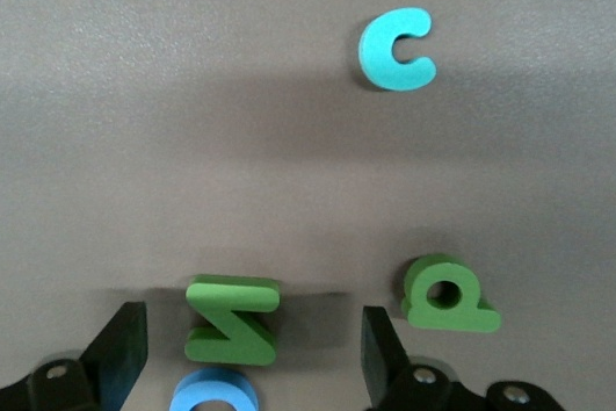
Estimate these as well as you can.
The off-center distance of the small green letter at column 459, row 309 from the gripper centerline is 7.1 centimetres right.
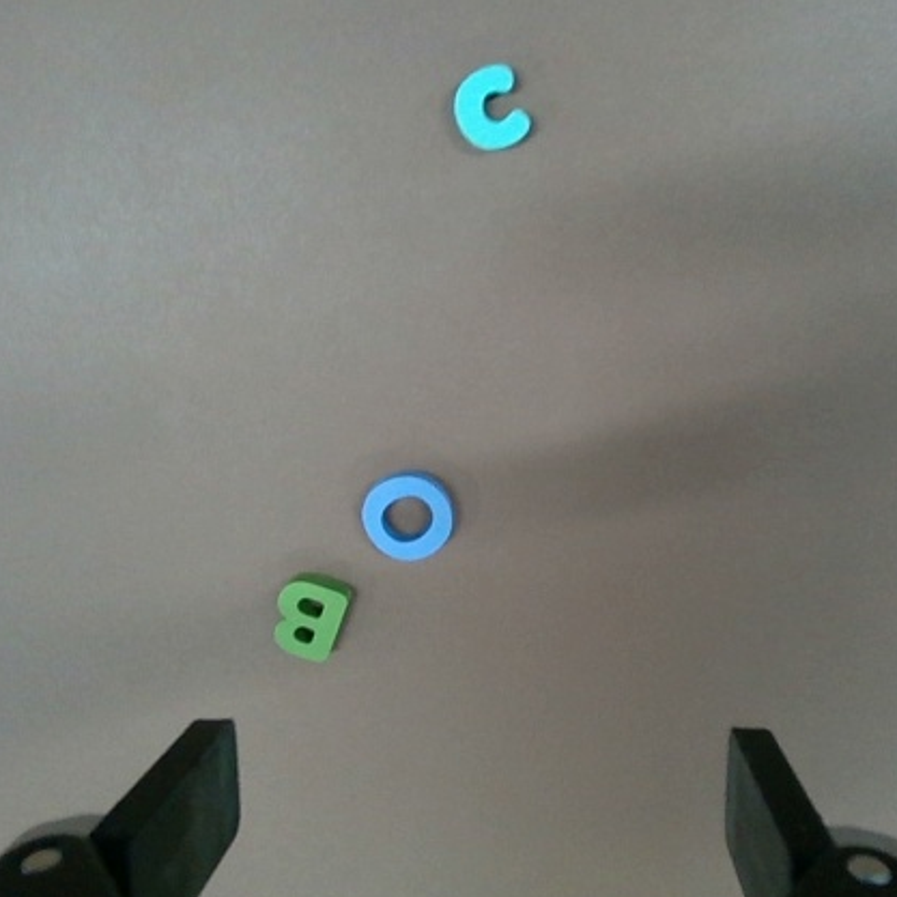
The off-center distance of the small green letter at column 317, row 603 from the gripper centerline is 7.4 centimetres left.
